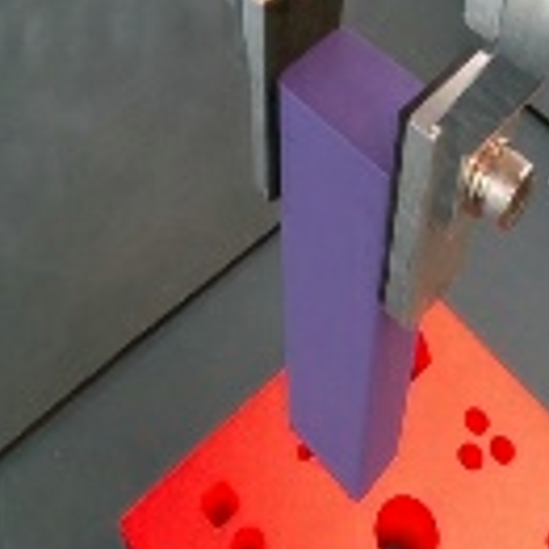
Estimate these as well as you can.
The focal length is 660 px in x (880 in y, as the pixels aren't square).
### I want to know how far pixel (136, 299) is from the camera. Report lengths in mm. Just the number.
473

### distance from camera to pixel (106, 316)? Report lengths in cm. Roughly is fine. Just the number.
46

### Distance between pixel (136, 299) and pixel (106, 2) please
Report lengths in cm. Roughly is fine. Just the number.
15

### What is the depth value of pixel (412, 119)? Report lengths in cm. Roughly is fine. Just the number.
12

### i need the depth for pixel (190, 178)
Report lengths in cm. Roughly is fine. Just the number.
49

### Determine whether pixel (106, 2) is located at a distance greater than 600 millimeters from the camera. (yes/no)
no

